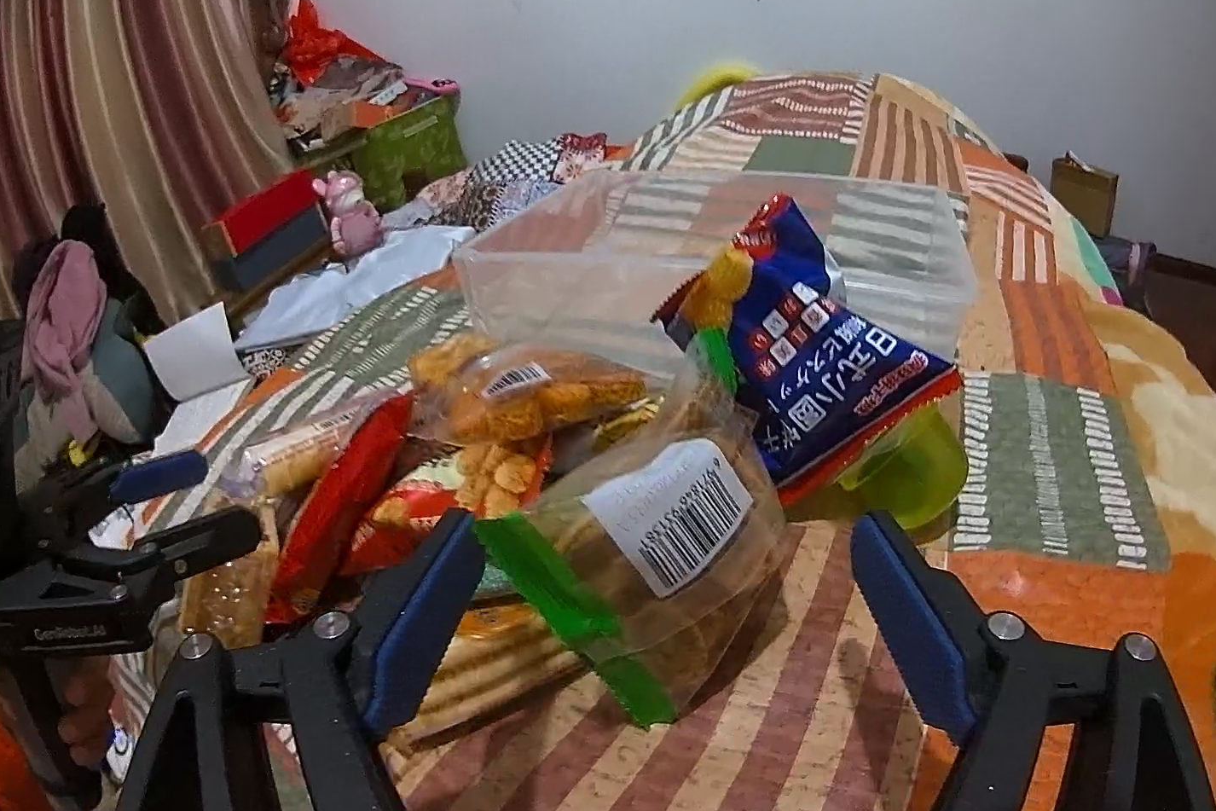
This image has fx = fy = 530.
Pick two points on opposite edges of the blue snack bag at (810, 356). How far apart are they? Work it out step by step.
True size ≈ 8.6 cm
Edges: (729, 246), (873, 441)
Apparent size = √((873 - 729)² + (441 - 246)²) = 242 px
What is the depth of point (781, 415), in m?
0.181
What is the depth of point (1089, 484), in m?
0.170
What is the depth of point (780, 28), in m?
1.259
